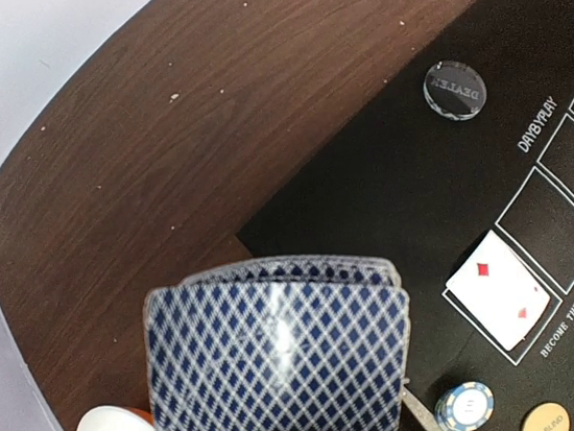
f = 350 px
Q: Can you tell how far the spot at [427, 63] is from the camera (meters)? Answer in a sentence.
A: Measured from the camera, the spot at [427, 63] is 0.300 meters away.
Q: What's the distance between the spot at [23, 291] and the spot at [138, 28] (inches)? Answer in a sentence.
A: The actual distance between the spot at [23, 291] and the spot at [138, 28] is close to 14.4 inches.
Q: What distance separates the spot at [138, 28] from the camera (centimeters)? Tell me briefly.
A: The spot at [138, 28] sits 38.7 centimeters from the camera.
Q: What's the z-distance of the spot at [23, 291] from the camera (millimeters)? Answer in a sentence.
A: The z-distance from the camera to the spot at [23, 291] is 345 millimeters.
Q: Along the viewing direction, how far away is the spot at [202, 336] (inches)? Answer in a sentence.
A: Along the camera's viewing axis, the spot at [202, 336] is 2.4 inches out.
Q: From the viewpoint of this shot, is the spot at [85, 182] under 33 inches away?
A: Yes
